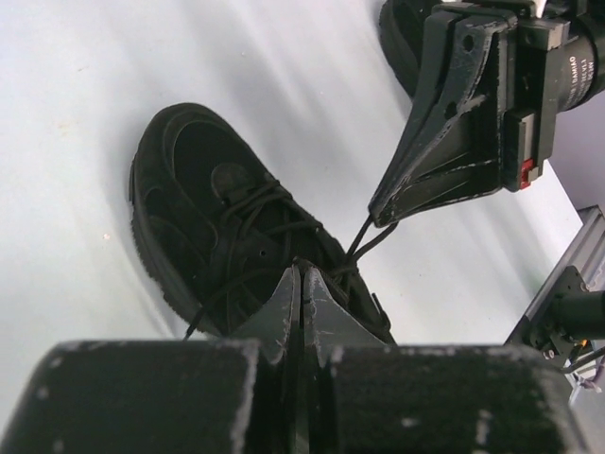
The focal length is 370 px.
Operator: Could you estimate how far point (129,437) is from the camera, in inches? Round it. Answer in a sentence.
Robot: The depth at point (129,437) is 1 inch.
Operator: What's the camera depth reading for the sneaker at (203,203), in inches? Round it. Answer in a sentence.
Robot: Seen from the camera, the sneaker at (203,203) lies at a depth of 9 inches.
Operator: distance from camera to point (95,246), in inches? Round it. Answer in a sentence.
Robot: Point (95,246) has a depth from the camera of 10 inches.
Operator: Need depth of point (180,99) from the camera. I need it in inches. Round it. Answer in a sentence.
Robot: Point (180,99) is at a depth of 12 inches.
